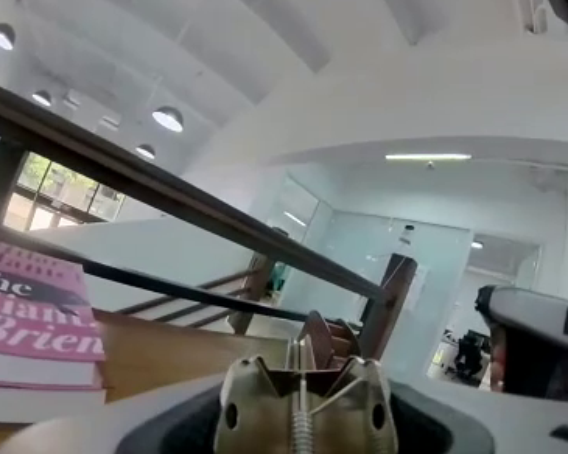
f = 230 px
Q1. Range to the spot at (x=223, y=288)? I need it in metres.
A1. 2.081 metres

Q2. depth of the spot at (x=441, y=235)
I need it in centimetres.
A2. 301.3 centimetres

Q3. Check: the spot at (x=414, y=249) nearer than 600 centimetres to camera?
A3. yes

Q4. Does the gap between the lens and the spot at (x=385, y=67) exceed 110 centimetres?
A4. yes

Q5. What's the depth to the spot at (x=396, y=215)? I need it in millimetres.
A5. 3625 millimetres

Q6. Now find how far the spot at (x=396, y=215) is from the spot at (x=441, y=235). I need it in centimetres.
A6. 82.3 centimetres

